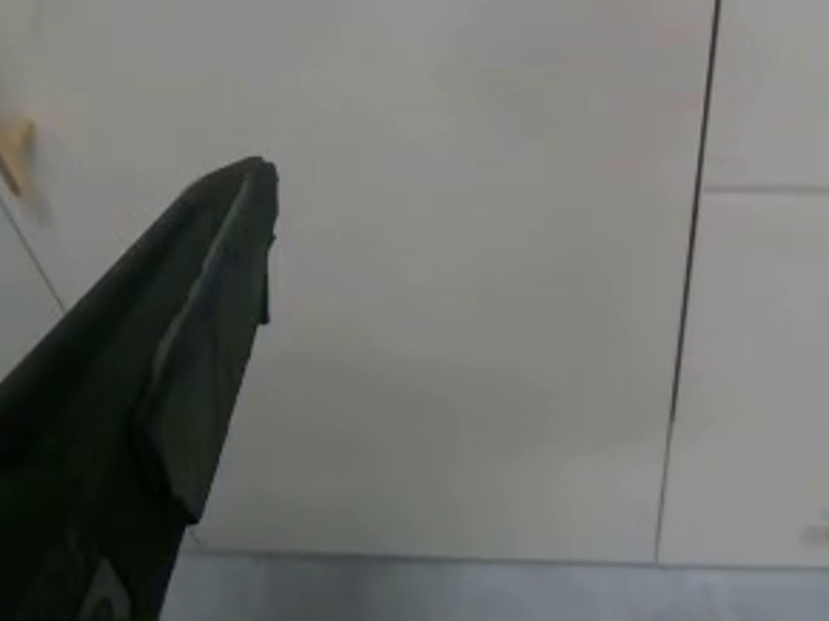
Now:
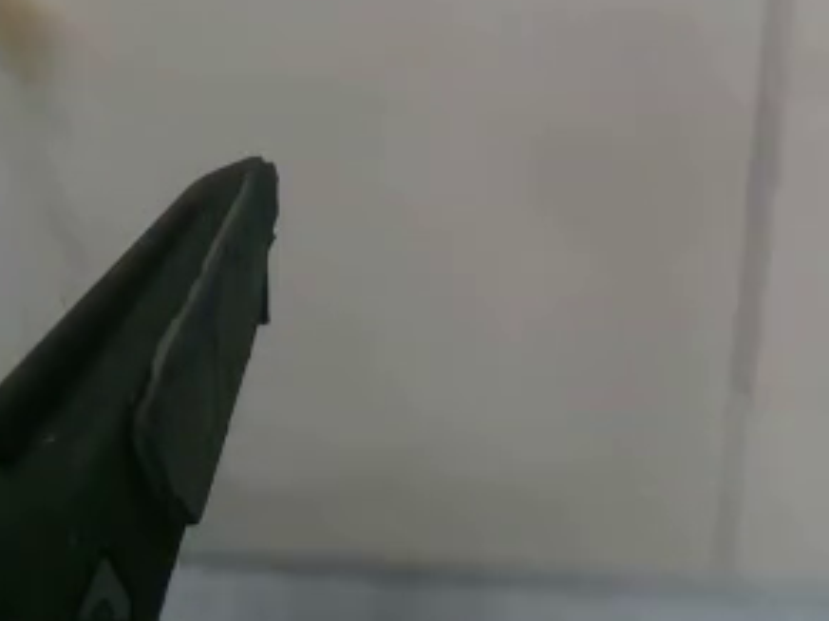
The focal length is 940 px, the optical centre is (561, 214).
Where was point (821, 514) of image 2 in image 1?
[739, 513]
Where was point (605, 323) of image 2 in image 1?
[550, 372]
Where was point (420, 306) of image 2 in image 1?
[385, 359]
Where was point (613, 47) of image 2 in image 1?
[557, 167]
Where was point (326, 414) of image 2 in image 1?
[299, 441]
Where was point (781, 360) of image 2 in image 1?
[705, 400]
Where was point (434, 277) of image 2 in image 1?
[397, 337]
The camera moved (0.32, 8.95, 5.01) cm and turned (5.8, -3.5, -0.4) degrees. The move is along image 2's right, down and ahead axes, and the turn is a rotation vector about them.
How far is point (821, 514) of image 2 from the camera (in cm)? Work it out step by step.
In image 1: (739, 513)
Lens distortion: small
Corrected for the turn = (739, 513) rotated by (-5.8, 3.5, 0.4) degrees = (805, 628)
Disparity in y = 628 − 514 = 114 px
Pixels from centre = 628 − 214 = 414 px
Depth = (focal length × move down − pixels from centre × move ahead) / disparity = (940 × 8.95 − 414 × 5.01) / 114 = (8413 − 2074.14) / 114 = 6338.86 / 114 = 55.6 cm
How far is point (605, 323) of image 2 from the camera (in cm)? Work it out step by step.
In image 1: (550, 372)
Lens distortion: small
Corrected for the turn = (550, 372) rotated by (-5.8, 3.5, 0.4) degrees = (606, 472)
Disparity in y = 472 − 323 = 149 px
Pixels from centre = 472 − 214 = 258 px
Depth = (focal length × move down − pixels from centre × move ahead) / disparity = (940 × 8.95 − 258 × 5.01) / 149 = (8413 − 1292.58) / 149 = 7120.42 / 149 = 47.8 cm
